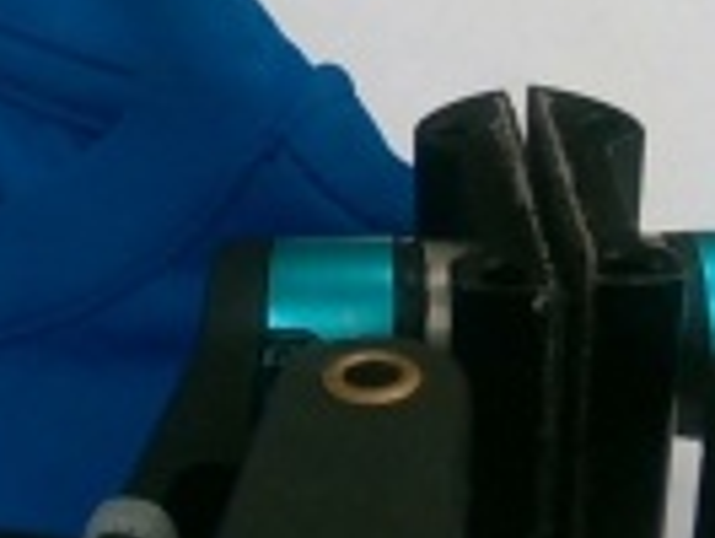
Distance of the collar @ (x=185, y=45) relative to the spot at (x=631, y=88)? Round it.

12 cm.

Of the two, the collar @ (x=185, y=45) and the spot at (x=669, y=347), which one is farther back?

The collar @ (x=185, y=45).

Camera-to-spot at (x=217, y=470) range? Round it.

8 cm.

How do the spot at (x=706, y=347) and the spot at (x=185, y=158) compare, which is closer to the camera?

The spot at (x=706, y=347).

